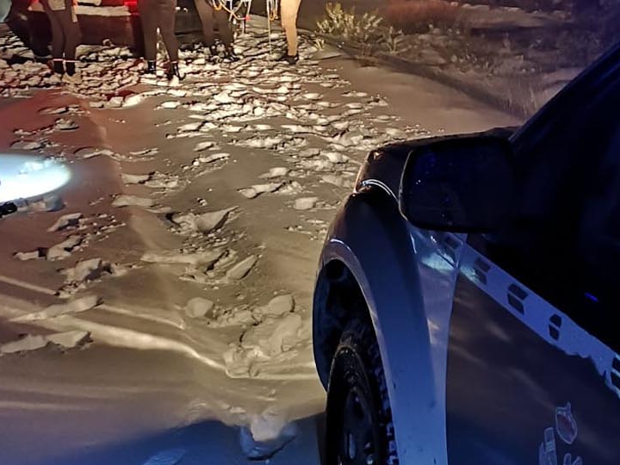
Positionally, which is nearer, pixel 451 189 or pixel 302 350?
pixel 451 189

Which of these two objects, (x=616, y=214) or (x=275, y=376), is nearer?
(x=616, y=214)

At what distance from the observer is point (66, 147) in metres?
7.52

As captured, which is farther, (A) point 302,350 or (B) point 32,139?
(B) point 32,139

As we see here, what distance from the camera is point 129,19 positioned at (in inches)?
435

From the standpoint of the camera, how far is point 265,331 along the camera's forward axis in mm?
4290

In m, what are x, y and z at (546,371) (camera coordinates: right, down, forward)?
(0.42, 0.25, 1.65)

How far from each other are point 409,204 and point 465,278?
22 cm

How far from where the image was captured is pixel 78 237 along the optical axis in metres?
5.40

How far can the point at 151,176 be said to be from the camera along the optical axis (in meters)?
6.77

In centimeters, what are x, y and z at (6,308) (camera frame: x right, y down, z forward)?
(-154, 39, 439)

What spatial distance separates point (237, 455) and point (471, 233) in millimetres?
1660

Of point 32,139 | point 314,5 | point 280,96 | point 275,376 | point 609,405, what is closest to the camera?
point 609,405

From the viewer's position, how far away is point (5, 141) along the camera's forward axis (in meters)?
7.72

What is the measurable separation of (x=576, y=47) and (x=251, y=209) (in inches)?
298

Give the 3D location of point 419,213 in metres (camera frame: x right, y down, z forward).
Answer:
(0.24, -0.04, 1.95)

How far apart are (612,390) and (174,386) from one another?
253cm

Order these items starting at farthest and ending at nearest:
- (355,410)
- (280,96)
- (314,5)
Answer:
(314,5) > (280,96) > (355,410)

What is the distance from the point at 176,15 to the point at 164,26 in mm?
1211

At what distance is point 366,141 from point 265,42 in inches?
229

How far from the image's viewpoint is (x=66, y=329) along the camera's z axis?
4197mm

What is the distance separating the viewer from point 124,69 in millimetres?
10858

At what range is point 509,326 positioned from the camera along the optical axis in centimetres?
179
